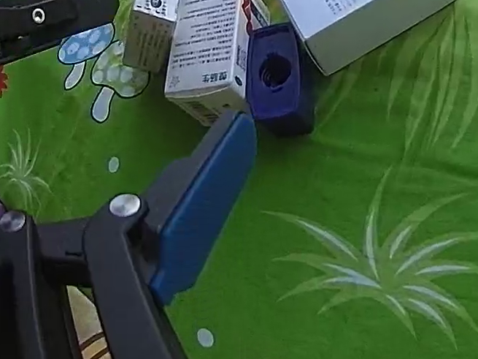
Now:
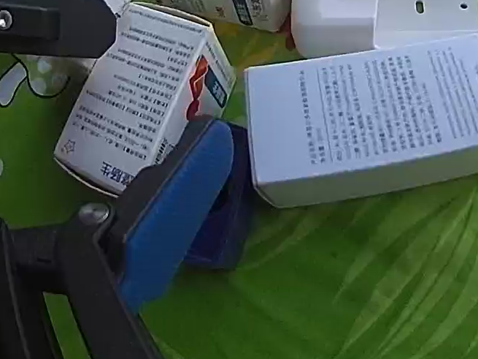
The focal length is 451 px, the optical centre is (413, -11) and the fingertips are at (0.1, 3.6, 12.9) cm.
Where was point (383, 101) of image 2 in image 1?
out of view
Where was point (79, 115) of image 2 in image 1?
[175, 61]
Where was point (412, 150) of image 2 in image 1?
out of view
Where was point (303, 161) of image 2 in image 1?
[329, 15]
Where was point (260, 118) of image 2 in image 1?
[293, 5]
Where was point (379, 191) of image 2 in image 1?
[389, 37]
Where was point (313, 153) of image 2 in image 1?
[333, 9]
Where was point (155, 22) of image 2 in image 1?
out of view
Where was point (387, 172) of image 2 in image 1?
[383, 6]
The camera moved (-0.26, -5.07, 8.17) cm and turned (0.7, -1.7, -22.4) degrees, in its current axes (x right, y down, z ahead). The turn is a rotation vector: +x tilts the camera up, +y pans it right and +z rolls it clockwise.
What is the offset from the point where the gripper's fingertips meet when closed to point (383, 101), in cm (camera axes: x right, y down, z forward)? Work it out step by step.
Same point in image 1: out of view, so can't triangulate
Depth ≈ 13.8 cm
Right of the camera = (x - centre x) × depth / focal length = (383 - 413) × 13.8 / 451 = -0.9 cm
Down from the camera = (y - centre y) × depth / focal length = (101 - (-11)) × 13.8 / 451 = 3.4 cm
From the fingertips = (right, down, depth) - fingertips = (-0.9, 3.4, 13.8) - (0.1, 3.6, 12.9) = (-1.0, -0.2, 0.9) cm
Between the fingers? maybe
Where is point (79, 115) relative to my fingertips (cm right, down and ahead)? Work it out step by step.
Same point in image 1: (175, 61)
Lens distortion: too large to triangulate
Depth ≈ 11.6 cm
Right of the camera ≈ -11.2 cm
Down from the camera ≈ 4.3 cm
From the fingertips = (right, down, depth) - fingertips = (-11.2, 4.3, 11.6) - (0.1, 3.6, 12.9) = (-11.3, 0.7, -1.3) cm
Between the fingers? no
